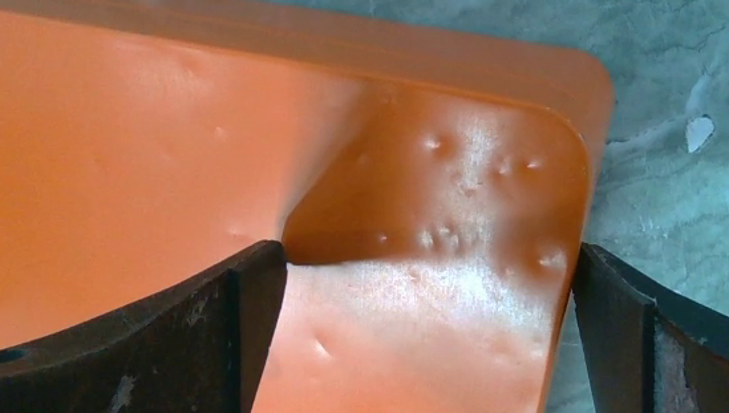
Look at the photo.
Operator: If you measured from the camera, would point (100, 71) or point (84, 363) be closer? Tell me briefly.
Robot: Going with point (84, 363).
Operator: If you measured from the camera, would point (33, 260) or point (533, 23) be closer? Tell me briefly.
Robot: Going with point (533, 23).
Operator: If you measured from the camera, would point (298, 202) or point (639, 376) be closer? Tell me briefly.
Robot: Going with point (639, 376).
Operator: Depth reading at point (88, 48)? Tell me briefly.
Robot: Depth: 15.4 cm.
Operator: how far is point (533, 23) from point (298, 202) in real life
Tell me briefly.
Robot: They're about 9.0 cm apart.
